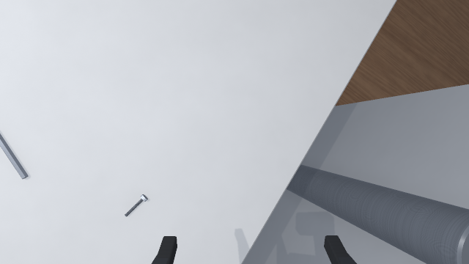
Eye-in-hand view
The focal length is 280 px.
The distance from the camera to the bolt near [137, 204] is 27.0 cm.
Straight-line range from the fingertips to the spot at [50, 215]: 21.5 cm.
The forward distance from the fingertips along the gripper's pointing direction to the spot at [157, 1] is 19.0 cm.
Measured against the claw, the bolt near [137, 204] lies left.
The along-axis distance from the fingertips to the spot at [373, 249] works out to 27.3 cm.
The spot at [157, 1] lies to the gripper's left.
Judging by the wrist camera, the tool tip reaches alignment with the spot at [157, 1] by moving up.
